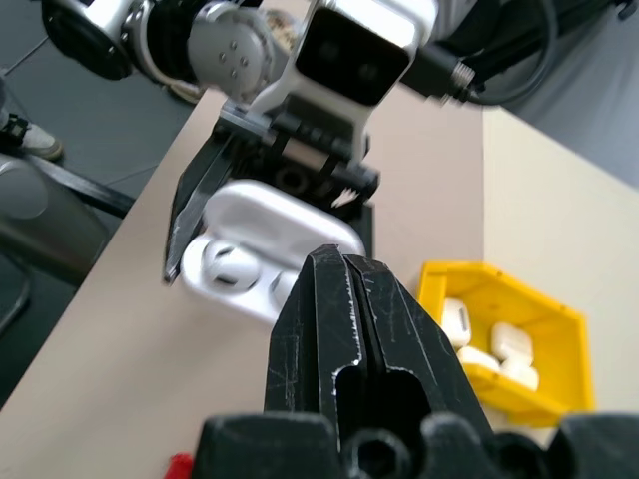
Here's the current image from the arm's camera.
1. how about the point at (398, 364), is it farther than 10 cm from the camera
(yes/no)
No.
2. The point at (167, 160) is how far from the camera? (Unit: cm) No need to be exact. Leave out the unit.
36
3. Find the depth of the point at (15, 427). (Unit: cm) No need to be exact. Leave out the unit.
24
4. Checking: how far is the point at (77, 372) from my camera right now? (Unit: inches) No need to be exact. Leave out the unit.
11
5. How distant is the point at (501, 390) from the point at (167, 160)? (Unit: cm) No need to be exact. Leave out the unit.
36
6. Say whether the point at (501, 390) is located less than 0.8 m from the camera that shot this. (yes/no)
Yes.
